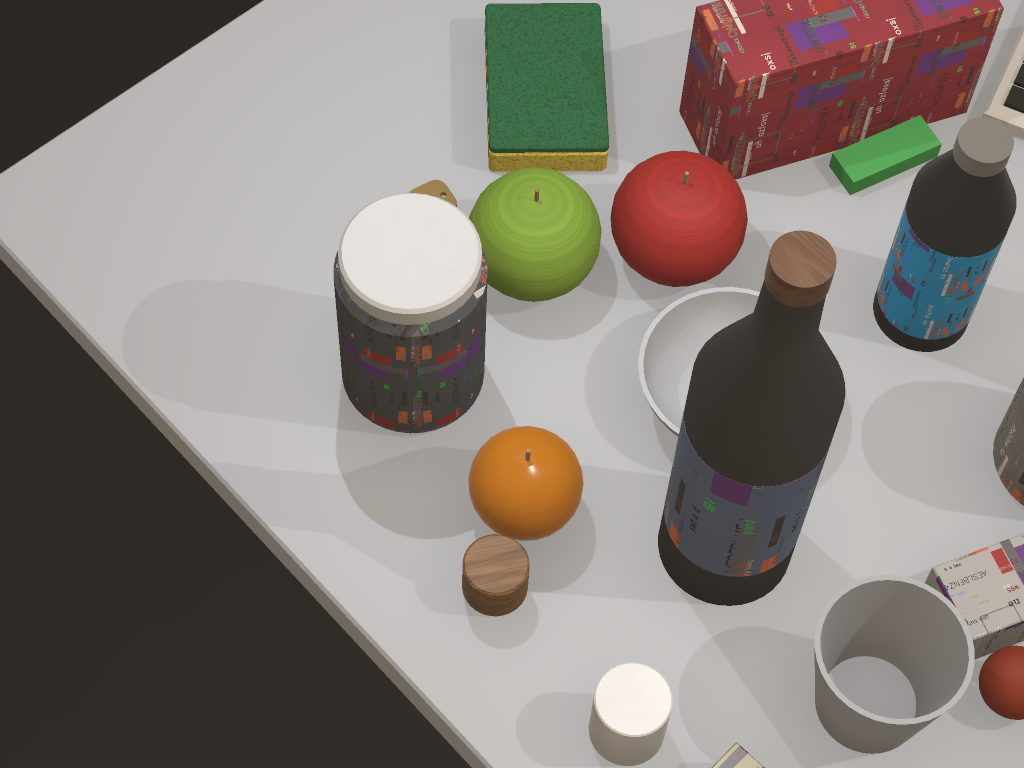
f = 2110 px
(1) Work out how far the sponge at (545,87) is from the spot at pixel (8,495). (in mm) A rough figure will do.
Solution: 917 millimetres
(2) what depth is the jar at (411,312) at
(in mm) A rough figure will do.
Solution: 1113 millimetres
(3) What's the camera's distance to the sponge at (545,87)? (in mm) A rough figure will do.
Solution: 1321 millimetres
(4) Give me the range from the camera to the bottle at (948,240). (in mm) A rough figure will do.
Solution: 1164 millimetres
(5) Is the separation between the spot at pixel (220,460) and the camera under 3000 millimetres? Yes or no?
Solution: Yes
(6) does the camera sit more than 800 millimetres from the spot at pixel (719,35)
Yes or no?
Solution: Yes
(7) Tell me how far into the scene the cylinder at (630,714) sits, measured from the camera. (in mm) A rough figure will do.
Solution: 1100 millimetres
(8) Quick one: depth of the spot at pixel (786,436)? (in mm) A rough figure will do.
Solution: 1015 millimetres
